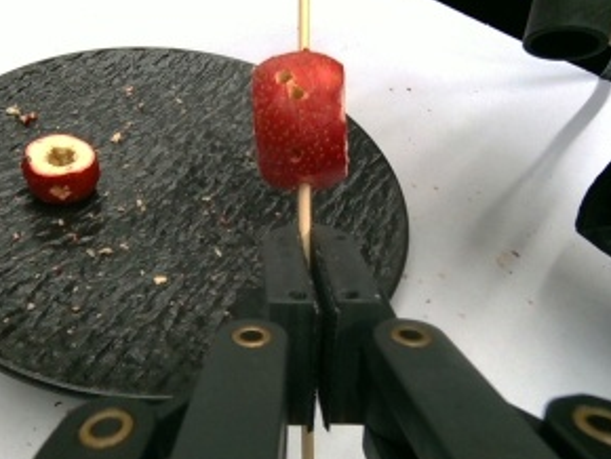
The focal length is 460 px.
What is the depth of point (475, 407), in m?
0.056
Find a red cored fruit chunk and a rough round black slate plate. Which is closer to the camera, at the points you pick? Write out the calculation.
Red cored fruit chunk: at (60, 163), depth ≈ 19.4 cm
Rough round black slate plate: at (34, 276), depth ≈ 16.2 cm
Compare the depths: 16.2 < 19.4
Answer: rough round black slate plate
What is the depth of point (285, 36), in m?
0.354
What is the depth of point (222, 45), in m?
0.326
